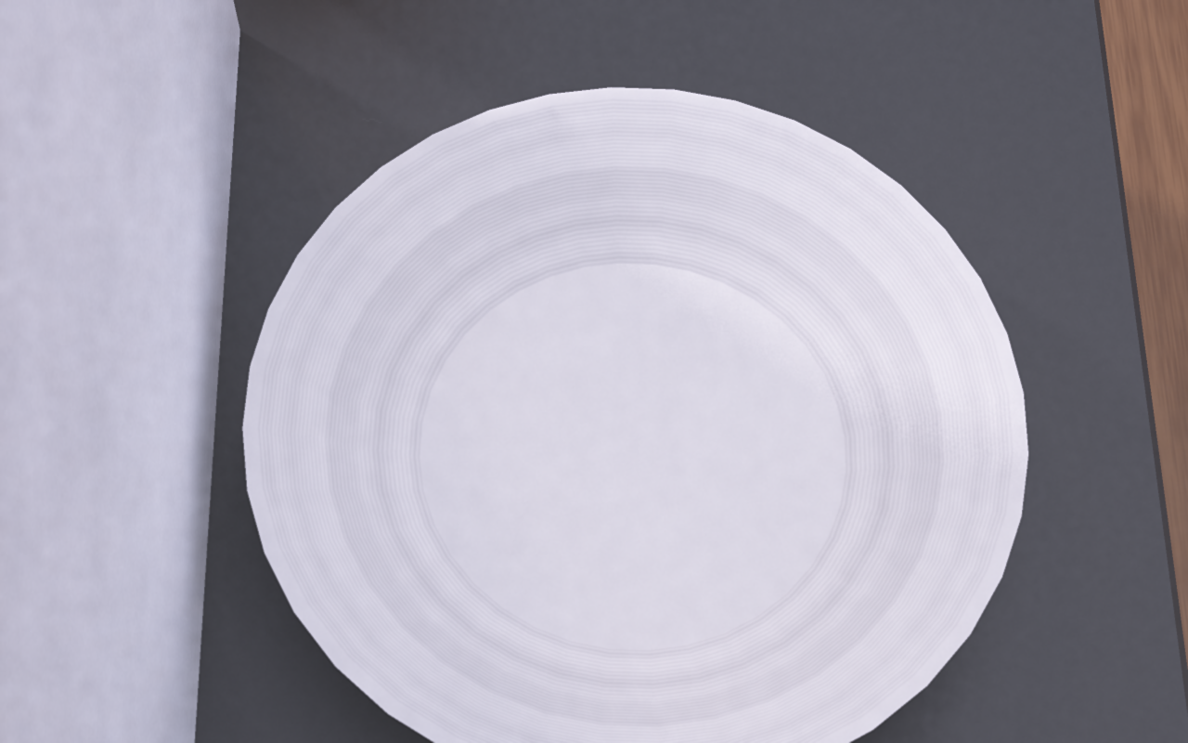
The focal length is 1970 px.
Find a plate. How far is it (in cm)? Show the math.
Location: (635, 430)
Edges: (244, 415), (1025, 415)
Apparent span = 1025 - 244 = 781 px
True span ≈ 16.4 cm
Depth = focal length × true span / apparent span = 1970 × 16.4 / 781 = 41.4 cm
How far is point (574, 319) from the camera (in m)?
0.445
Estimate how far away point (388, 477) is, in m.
0.422
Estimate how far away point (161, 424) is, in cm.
37.3
